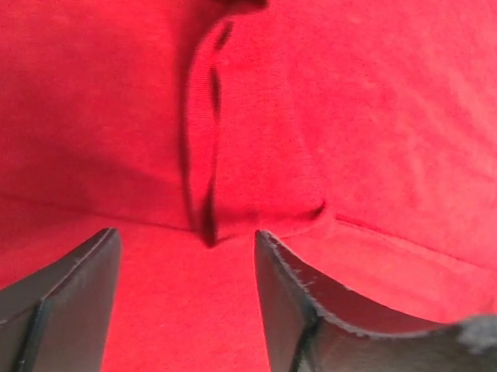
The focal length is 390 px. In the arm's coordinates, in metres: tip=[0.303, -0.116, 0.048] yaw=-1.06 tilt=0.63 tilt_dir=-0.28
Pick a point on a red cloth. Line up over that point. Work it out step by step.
Red cloth: pixel (186, 89)
Spot straight below the gripper: (151, 197)
Error right in the picture ≈ 0.018 m
Error up in the picture ≈ 0.047 m
Picture right, in the arm's axes = (cos(yaw), sin(yaw)) = (cos(-1.06), sin(-1.06)) = (0.489, -0.872)
Picture up, in the arm's axes = (-sin(yaw), cos(yaw)) = (0.872, 0.489)
Move = error right × picture right + error up × picture up = 0.018 × (0.489, -0.872) + 0.047 × (0.872, 0.489) = (0.050, 0.007) m
New position = tip + move = (0.303, -0.116) + (0.050, 0.007) = (0.353, -0.109) m
Length of the move = √(0.050² + 0.007²) = 0.050 m
Lined up before moving (within 0.02 m)? 0.050 ≥ 0.02, so no
